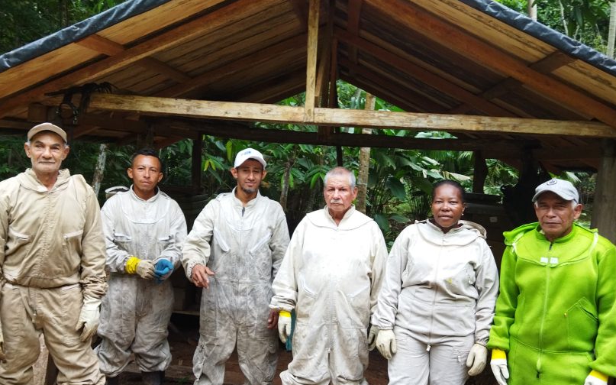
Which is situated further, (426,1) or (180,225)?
(180,225)

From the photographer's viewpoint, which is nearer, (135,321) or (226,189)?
(135,321)

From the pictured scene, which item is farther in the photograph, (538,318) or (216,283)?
(216,283)

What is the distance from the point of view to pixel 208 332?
4034 millimetres

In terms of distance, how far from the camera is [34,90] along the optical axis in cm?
400

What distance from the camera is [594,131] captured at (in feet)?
13.5

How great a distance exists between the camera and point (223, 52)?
5.09 meters

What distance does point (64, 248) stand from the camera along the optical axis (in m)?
3.27

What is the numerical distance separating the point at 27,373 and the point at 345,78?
543 centimetres

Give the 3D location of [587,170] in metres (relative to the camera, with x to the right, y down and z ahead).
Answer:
(3.64, -0.28, 7.53)

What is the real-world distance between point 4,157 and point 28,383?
7.32 m

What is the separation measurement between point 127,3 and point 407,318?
253cm

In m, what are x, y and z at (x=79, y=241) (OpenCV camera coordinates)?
(-1.40, 0.30, 3.36)

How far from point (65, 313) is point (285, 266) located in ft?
4.63

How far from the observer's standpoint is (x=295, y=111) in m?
3.97

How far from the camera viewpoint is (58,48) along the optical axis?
334 cm

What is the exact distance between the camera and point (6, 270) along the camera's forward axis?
3199 mm

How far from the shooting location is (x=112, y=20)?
3.27 metres

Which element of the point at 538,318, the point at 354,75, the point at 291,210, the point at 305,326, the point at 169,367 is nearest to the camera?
the point at 538,318

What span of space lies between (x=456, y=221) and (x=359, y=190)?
5.90 meters

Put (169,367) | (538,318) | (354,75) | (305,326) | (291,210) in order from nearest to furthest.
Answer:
1. (538,318)
2. (305,326)
3. (169,367)
4. (354,75)
5. (291,210)

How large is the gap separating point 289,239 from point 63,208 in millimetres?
1619

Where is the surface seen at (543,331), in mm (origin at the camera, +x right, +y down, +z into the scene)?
(1259, 744, 3074)
